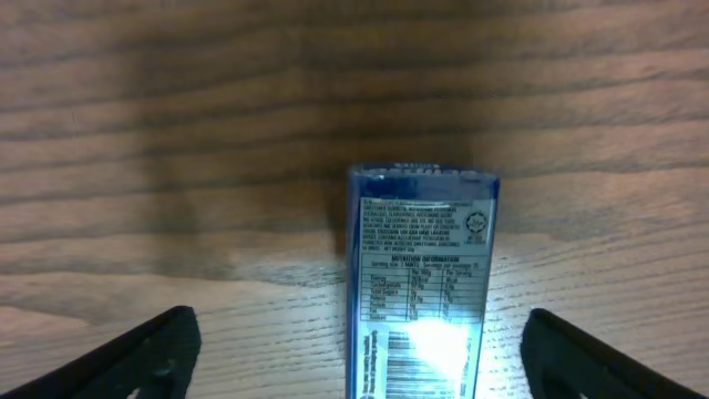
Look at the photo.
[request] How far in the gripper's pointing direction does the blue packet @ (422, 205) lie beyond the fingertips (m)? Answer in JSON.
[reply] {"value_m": 0.010}
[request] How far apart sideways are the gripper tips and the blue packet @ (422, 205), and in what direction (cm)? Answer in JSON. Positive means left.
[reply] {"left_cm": -1.7}
